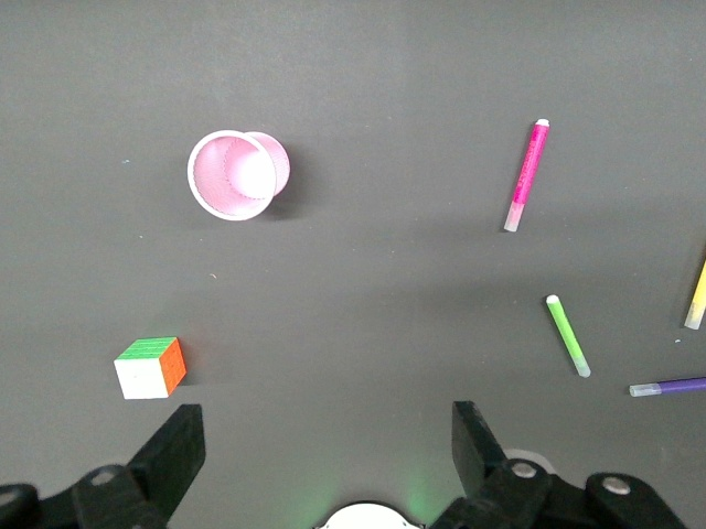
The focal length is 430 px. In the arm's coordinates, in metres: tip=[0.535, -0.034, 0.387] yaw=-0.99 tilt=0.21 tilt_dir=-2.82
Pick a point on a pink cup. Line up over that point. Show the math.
Pink cup: pixel (236, 170)
Going straight down, the gripper lands at: (364, 227)
Offset right in the picture ≈ -0.145 m
Offset up in the picture ≈ 0.077 m
Picture right, in the arm's axes = (cos(yaw), sin(yaw)) = (cos(-0.99), sin(-0.99)) = (0.549, -0.836)
Picture up, in the arm's axes = (-sin(yaw), cos(yaw)) = (0.836, 0.549)
Move = offset right * picture right + offset up * picture up = -0.145 * (0.549, -0.836) + 0.077 * (0.836, 0.549) = (-0.015, 0.163) m
Target = tip + move = (0.535, -0.034) + (-0.015, 0.163) = (0.520, 0.129) m
Distance to move = sqrt((-0.015)^2 + 0.163^2) = 0.164 m
Lined up already (within 0.02 m)? 0.164 >= 0.02, so no
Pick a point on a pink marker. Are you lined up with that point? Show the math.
Pink marker: pixel (541, 131)
Going straight down, the gripper lands at: (364, 227)
Offset right in the picture ≈ 0.203 m
Offset up in the picture ≈ 0.113 m
Picture right, in the arm's axes = (cos(yaw), sin(yaw)) = (cos(-0.99), sin(-0.99)) = (0.549, -0.836)
Picture up, in the arm's axes = (-sin(yaw), cos(yaw)) = (0.836, 0.549)
Move = offset right * picture right + offset up * picture up = 0.203 * (0.549, -0.836) + 0.113 * (0.836, 0.549) = (0.206, -0.108) m
Target = tip + move = (0.535, -0.034) + (0.206, -0.108) = (0.741, -0.142) m
Distance to move = sqrt(0.206^2 + (-0.108)^2) = 0.233 m
Lined up (within 0.02 m)? 0.233 >= 0.02, so no
